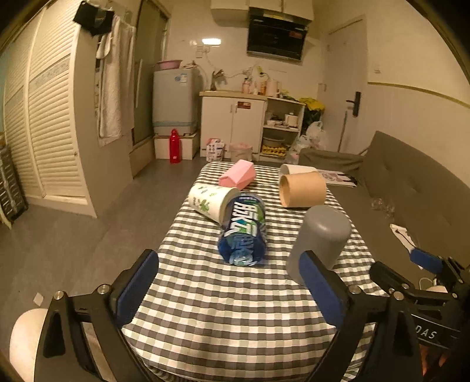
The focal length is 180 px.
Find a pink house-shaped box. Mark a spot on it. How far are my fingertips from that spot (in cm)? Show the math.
Where the fingertips would meet: pixel (227, 248), depth ≈ 13.1 cm
Pink house-shaped box: pixel (242, 173), depth ≈ 42.1 cm
Ahead = object depth − fingertip depth = 42.1 − 13.1 = 29.0 cm
Right of the fingertips ≈ 3.4 cm
Down from the fingertips ≈ -10.0 cm
Straight-line distance = √(ahead² + right² + down²) = √(29.0² + 3.4² + (-10.0)²) = 30.9 cm
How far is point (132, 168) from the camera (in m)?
1.573
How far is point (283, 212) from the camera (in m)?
0.379
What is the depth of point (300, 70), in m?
1.827
